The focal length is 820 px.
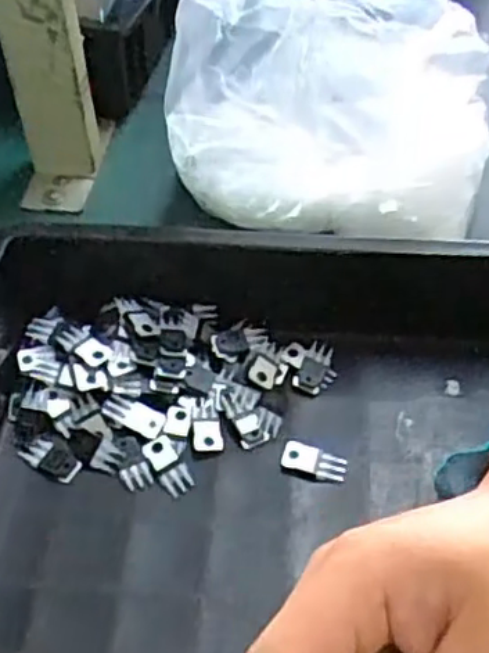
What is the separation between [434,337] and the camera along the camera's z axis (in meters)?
0.506

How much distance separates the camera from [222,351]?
486 millimetres

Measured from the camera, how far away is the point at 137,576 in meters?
0.421

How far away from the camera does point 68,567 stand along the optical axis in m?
0.422

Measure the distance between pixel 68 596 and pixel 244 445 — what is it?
12.0 cm

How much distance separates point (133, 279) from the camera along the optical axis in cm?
49.1

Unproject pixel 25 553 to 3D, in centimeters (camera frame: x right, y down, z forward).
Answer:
(-11.0, 11.5, 42.2)

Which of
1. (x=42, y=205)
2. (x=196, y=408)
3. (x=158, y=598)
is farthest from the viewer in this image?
(x=42, y=205)

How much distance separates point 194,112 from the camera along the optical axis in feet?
1.611

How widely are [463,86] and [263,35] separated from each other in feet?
0.566

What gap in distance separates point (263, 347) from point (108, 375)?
0.092 m

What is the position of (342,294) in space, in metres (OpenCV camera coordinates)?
(0.059, -0.019, 0.491)

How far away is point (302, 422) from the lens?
1.538 feet

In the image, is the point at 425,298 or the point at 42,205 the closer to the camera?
the point at 425,298

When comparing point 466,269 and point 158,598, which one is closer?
point 158,598

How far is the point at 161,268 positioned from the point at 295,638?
290mm

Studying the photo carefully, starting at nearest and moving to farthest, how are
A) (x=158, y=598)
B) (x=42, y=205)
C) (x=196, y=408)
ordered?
(x=158, y=598)
(x=196, y=408)
(x=42, y=205)

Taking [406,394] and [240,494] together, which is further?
[406,394]

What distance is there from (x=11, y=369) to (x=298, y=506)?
0.185 meters

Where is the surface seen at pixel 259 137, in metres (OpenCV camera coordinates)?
(0.009, -0.111, 0.485)

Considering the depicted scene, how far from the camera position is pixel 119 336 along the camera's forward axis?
0.482 meters

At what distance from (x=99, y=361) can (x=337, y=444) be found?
0.142 m

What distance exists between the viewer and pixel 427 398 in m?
0.484
